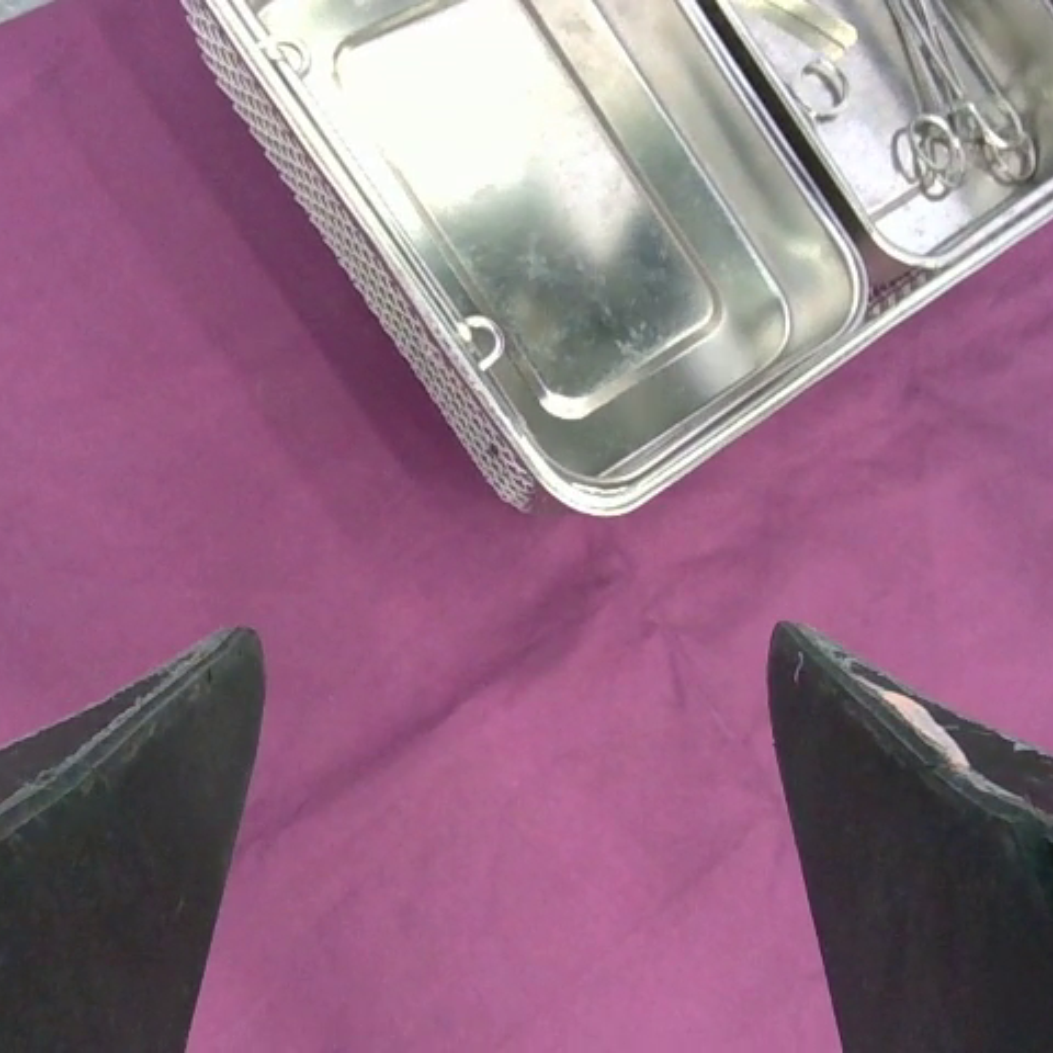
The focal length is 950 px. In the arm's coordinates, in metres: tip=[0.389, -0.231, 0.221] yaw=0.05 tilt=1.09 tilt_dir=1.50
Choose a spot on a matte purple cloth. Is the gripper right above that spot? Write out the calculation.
Matte purple cloth: at (14, 428)
Where the gripper would land: (382, 688)
Error right in the image ~ -0.129 m
Error up in the image ~ 0.087 m
Image right, in the arm's axes = (cos(yaw), sin(yaw)) = (cos(0.05), sin(0.05)) = (0.999, 0.050)
Image up, in the arm's axes = (-sin(yaw), cos(yaw)) = (-0.050, 0.999)
Move = error right * image right + error up * image up = -0.129 * (0.999, 0.050) + 0.087 * (-0.050, 0.999) = (-0.133, 0.080) m
New position = tip + move = (0.389, -0.231) + (-0.133, 0.080) = (0.256, -0.151) m
Distance to move = sqrt((-0.133)**2 + 0.080**2) = 0.155 m
Lined up (within 0.02 m)? 0.155 >= 0.02, so no
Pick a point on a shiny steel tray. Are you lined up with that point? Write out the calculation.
Shiny steel tray: at (558, 187)
Where the gripper would land: (382, 688)
Error right in the image ~ 0.064 m
Error up in the image ~ 0.199 m
Image right, in the arm's axes = (cos(yaw), sin(yaw)) = (cos(0.05), sin(0.05)) = (0.999, 0.050)
Image up, in the arm's axes = (-sin(yaw), cos(yaw)) = (-0.050, 0.999)
Move = error right * image right + error up * image up = 0.064 * (0.999, 0.050) + 0.199 * (-0.050, 0.999) = (0.054, 0.202) m
New position = tip + move = (0.389, -0.231) + (0.054, 0.202) = (0.443, -0.029) m
Distance to move = sqrt(0.054**2 + 0.202**2) = 0.209 m
Lined up (within 0.02 m)? 0.209 >= 0.02, so no
